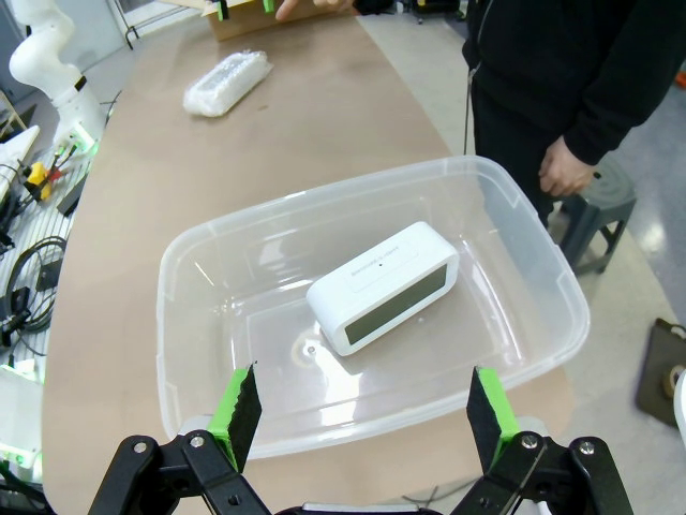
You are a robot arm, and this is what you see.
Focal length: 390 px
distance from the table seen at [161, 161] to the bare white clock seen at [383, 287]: 46.1 cm
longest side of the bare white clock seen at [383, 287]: 13.2 cm
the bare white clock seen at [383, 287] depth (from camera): 31.9 cm
